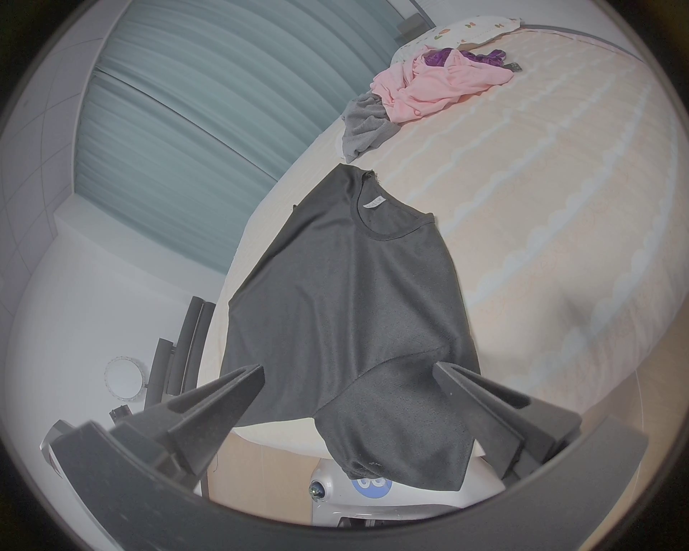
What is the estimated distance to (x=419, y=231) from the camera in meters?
0.19

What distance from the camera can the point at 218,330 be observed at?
65.4 cm

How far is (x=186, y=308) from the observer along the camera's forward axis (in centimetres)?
189.7

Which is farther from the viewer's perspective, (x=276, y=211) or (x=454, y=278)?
(x=276, y=211)

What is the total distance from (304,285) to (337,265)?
2.94 inches

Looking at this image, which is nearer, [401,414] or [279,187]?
[401,414]

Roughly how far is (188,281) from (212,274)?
1.158 feet

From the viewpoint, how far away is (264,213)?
39.07 inches

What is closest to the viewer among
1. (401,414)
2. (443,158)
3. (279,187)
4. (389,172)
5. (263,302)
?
(401,414)

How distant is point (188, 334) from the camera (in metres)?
1.69

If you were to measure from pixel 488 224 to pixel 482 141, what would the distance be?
0.14 m

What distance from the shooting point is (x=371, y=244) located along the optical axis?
234mm

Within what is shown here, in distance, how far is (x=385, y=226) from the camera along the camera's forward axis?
0.767ft

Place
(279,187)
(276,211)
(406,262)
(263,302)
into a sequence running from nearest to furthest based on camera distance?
(406,262), (263,302), (276,211), (279,187)

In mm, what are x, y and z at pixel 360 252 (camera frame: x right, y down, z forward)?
(21, -30, 242)

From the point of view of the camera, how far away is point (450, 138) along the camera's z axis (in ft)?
0.72

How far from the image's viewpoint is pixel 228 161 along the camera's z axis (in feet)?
4.33

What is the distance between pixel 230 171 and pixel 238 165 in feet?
0.36

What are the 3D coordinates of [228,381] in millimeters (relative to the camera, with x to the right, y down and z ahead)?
(-51, 46, 66)

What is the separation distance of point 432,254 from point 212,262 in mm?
2839

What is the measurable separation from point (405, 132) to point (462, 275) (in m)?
0.34

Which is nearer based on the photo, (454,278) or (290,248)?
(454,278)

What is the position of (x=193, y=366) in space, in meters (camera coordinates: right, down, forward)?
(-1.639, 0.986, 1.559)
